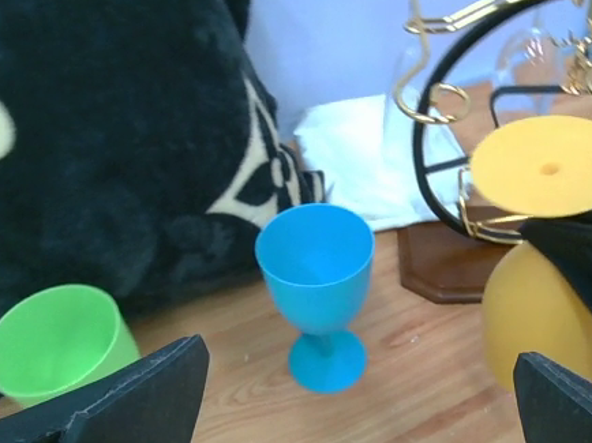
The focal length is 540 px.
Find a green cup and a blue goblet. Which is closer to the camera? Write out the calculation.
Green cup: at (63, 338), depth ≈ 38.6 cm
Blue goblet: at (315, 250), depth ≈ 43.4 cm
Depths: 38.6 < 43.4
Answer: green cup
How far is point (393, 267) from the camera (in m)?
0.588
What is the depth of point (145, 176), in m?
0.399
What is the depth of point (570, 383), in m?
0.116
